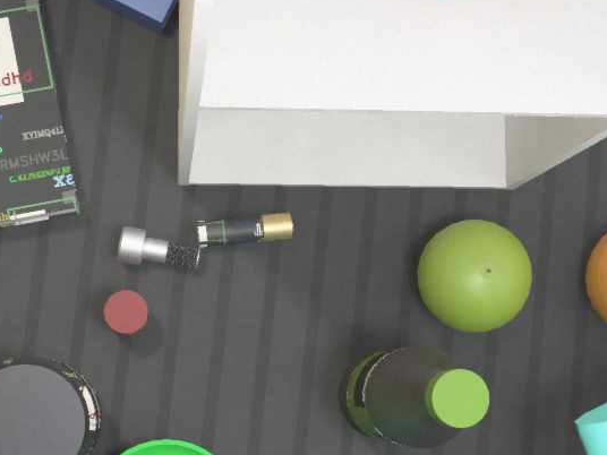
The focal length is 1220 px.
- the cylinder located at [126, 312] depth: 80 cm
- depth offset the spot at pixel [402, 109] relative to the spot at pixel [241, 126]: -23 cm
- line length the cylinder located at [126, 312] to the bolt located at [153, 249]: 5 cm
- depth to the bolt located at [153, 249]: 83 cm
